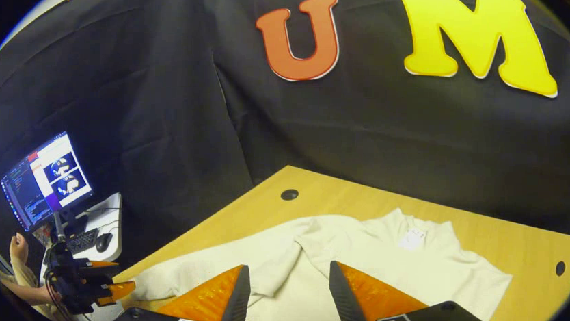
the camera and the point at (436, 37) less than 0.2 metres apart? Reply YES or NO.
NO
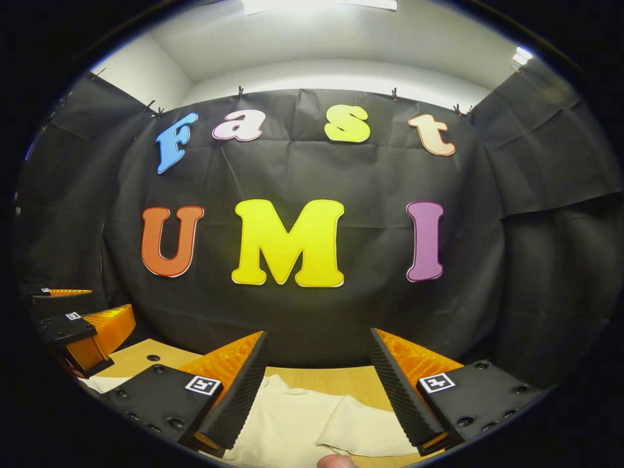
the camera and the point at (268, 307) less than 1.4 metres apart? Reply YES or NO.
YES
